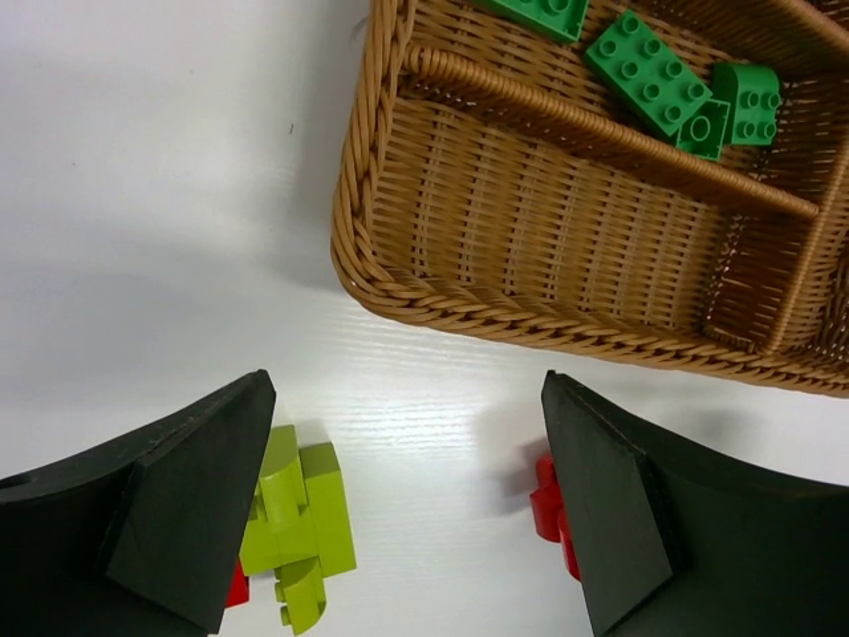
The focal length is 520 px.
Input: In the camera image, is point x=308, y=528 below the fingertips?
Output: Yes.
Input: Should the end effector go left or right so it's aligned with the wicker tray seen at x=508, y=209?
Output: Right.
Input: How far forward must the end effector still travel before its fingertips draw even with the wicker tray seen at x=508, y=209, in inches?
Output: 5.9in.
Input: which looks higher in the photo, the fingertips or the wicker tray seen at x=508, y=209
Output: The wicker tray seen at x=508, y=209.
